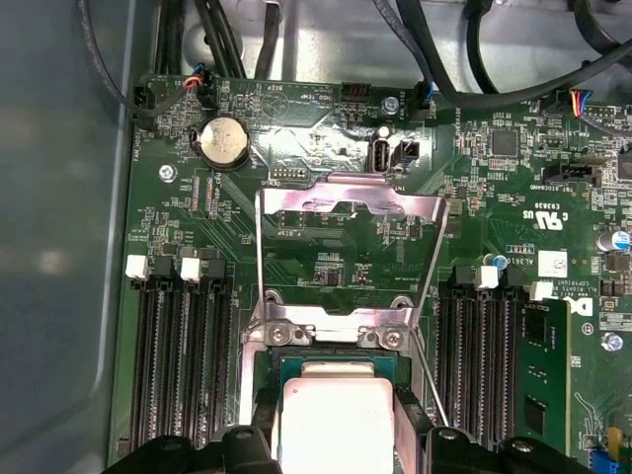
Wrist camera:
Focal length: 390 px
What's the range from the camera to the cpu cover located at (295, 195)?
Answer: 0.124 m
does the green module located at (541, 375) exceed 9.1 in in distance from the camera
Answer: Nope
